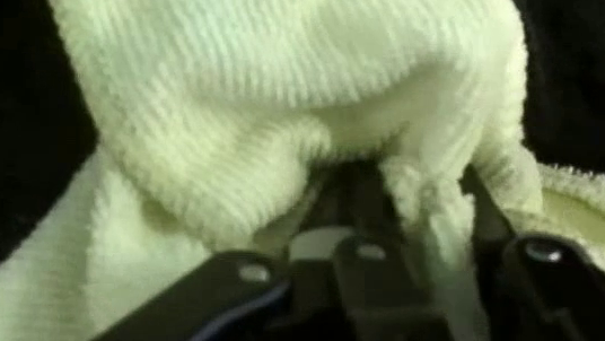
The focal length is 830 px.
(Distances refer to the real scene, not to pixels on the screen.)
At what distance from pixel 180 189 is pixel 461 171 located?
52mm

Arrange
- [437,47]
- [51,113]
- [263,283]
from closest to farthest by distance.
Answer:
[263,283]
[437,47]
[51,113]

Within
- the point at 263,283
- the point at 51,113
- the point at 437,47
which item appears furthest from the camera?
the point at 51,113

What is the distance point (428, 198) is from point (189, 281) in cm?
5.0

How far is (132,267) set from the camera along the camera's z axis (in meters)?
0.15

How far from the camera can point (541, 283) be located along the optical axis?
123 mm

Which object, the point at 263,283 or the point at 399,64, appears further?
the point at 399,64

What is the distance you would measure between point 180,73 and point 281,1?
22 millimetres

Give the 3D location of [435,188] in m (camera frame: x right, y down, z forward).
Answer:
(0.024, 0.003, 0.151)

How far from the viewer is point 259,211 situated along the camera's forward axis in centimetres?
15.1

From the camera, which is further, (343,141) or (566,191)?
(566,191)

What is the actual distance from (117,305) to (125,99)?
0.04m

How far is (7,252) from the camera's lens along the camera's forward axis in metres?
0.17

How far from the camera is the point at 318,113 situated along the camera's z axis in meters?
0.15

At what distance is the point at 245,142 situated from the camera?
0.15 meters

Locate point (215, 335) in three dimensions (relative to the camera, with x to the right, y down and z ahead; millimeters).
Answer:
(-11, 21, 108)

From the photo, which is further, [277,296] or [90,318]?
[90,318]

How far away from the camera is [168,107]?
0.476 ft

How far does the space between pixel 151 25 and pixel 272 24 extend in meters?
0.02

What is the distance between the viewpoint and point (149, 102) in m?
0.14

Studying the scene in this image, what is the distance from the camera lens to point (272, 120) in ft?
0.49

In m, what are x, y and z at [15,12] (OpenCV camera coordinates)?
(-0.056, -0.031, 0.158)
